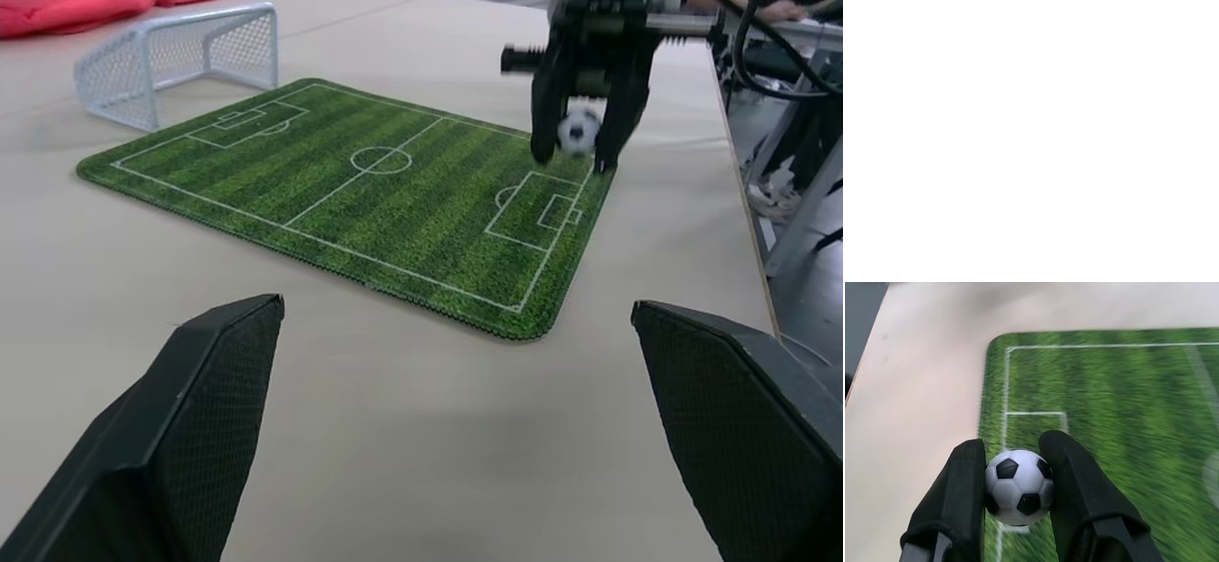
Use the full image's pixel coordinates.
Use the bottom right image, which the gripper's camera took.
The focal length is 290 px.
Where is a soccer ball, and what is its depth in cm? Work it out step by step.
Location: (1019, 482)
Endpoints: (1019, 449), (1019, 526)
Size in the image = 526 - 449 = 77 px
Physical size ≈ 2.2 cm
Depth = focal length × physical size / size in the image = 290 × 2.2 / 77 = 8.3 cm
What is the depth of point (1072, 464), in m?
0.07
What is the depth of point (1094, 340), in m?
0.19
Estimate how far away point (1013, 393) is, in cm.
17.1
